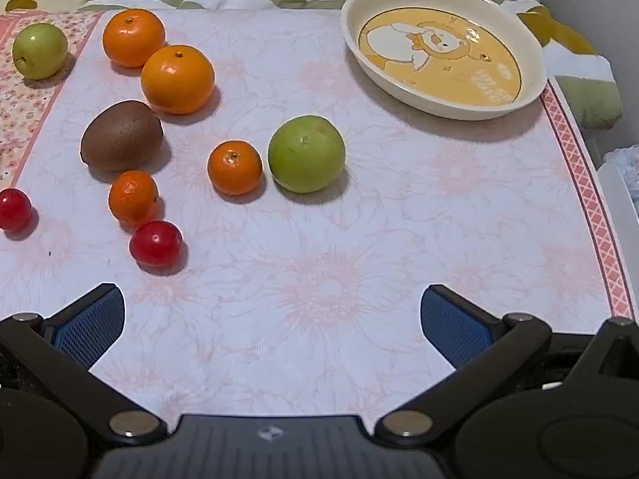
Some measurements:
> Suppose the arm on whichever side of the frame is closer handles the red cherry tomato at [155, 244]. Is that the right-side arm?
no
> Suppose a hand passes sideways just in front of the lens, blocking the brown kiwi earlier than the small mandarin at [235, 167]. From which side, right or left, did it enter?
left
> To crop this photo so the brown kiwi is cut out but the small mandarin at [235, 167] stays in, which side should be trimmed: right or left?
left
